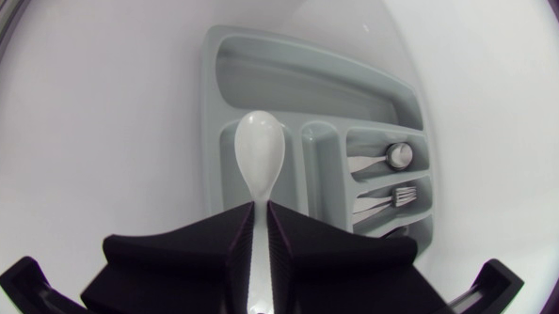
Between the point at [240, 31] and the fork at pixel [399, 194], the one closer to the camera is the point at [240, 31].
Between the drawer organizer at pixel [291, 86] and the metal spoon at pixel [391, 156], the one closer to the camera is the drawer organizer.
Between the point at [375, 190] and the point at [145, 104], the one closer to the camera is the point at [145, 104].
Between the point at [170, 69] and the point at [287, 93], the one closer to the camera is the point at [170, 69].
